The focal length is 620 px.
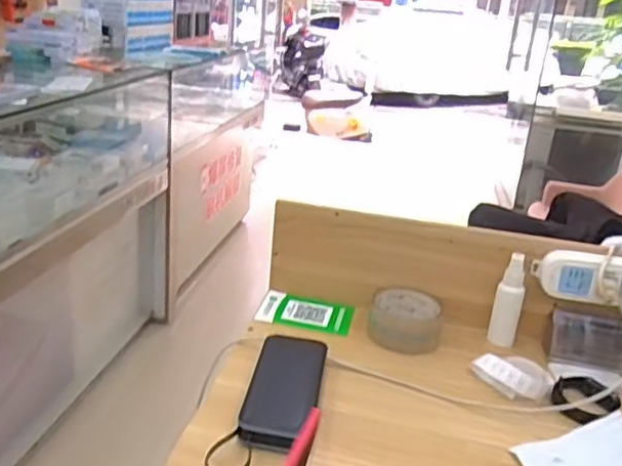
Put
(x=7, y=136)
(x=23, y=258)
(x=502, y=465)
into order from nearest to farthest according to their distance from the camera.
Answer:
(x=502, y=465) < (x=23, y=258) < (x=7, y=136)

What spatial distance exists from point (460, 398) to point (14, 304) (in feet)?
3.49

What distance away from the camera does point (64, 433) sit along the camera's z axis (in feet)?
5.22

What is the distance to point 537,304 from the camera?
76.6 centimetres

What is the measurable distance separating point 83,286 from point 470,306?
1.34 m

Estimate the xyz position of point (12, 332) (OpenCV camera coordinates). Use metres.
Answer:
(-0.683, 0.228, 1.396)

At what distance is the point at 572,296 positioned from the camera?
0.74 meters

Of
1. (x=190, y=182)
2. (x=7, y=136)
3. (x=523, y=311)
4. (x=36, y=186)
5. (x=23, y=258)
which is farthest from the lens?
(x=190, y=182)

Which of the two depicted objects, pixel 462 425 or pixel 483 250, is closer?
pixel 462 425

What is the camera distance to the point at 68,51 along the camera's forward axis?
68.61 inches

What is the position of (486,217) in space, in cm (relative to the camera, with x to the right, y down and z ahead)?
(61.1, -5.5, 219.6)

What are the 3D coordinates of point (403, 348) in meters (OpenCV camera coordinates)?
(0.109, 0.137, 0.745)

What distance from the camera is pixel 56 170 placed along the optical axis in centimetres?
160.4

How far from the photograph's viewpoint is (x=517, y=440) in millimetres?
617

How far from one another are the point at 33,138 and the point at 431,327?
60.94 inches

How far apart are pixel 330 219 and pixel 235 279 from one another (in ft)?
5.94

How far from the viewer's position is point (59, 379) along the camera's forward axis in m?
1.64

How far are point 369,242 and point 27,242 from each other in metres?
0.81

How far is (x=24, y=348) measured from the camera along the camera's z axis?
144.5cm

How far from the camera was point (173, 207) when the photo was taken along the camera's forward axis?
2065 millimetres

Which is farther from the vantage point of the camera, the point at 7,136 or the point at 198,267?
the point at 198,267

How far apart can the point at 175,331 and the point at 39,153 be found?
0.75 m

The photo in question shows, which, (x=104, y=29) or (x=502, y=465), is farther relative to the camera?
(x=104, y=29)
